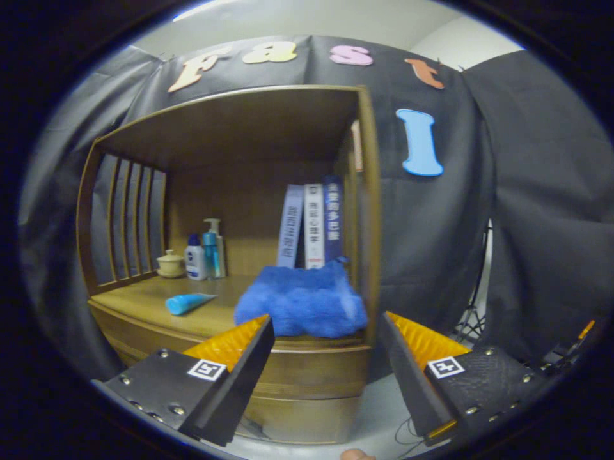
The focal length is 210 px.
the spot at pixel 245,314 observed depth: 23 centimetres.
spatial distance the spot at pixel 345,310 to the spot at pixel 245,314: 12 centimetres.
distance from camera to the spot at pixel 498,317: 58 centimetres.
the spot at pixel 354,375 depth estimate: 22 centimetres.
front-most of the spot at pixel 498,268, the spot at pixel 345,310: The spot at pixel 345,310.
